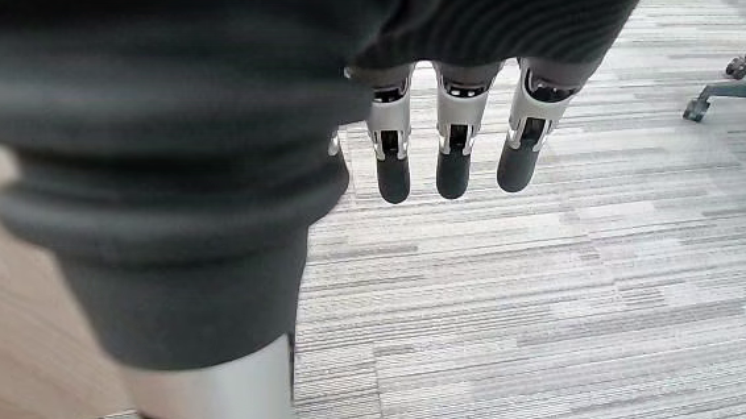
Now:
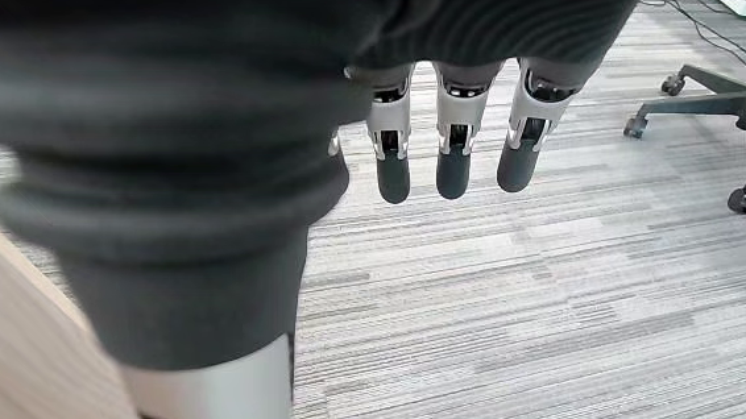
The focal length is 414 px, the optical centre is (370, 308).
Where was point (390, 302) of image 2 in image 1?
[437, 274]
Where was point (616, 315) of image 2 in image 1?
[663, 300]
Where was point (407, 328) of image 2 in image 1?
[453, 300]
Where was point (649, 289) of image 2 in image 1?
[699, 276]
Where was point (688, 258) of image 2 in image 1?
[743, 247]
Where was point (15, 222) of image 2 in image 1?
on the gripper
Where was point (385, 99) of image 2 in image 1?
on the gripper
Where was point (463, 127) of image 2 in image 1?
on the gripper
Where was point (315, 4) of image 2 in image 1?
on the gripper
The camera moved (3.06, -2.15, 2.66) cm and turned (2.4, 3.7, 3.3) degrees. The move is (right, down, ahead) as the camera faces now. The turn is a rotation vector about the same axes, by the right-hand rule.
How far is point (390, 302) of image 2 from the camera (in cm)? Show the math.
Match in image 1: (437, 274)
Lens distortion: small
Without the rotation = (437, 274) rotated by (-2.4, -3.7, -3.3) degrees = (408, 289)
Shift in x = 408 - 390 = 18 px
Pixels from centre = 408 - 370 = 38 px
Depth = (focal length * move right - pixels from centre * move ahead) / shift = (414 * 3.06 - 38 * 2.66) / 18 = (1266.84 - 101.08) / 18 = 1165.76 / 18 = 64.8 cm
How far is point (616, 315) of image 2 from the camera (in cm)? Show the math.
Match in image 1: (663, 300)
Lens distortion: small
Without the rotation = (663, 300) rotated by (-2.4, -3.7, -3.3) degrees = (624, 302)
Shift in y = 302 - 315 = -13 px
Pixels from centre = 302 - 308 = -6 px
Depth = (focal length * move down - pixels from centre * move ahead) / shift = (414 * (-2.15) - (-6) * 2.66) / (-13) = (-890.1 - (-15.96)) / (-13) = -874.14 / (-13) = 67.2 cm
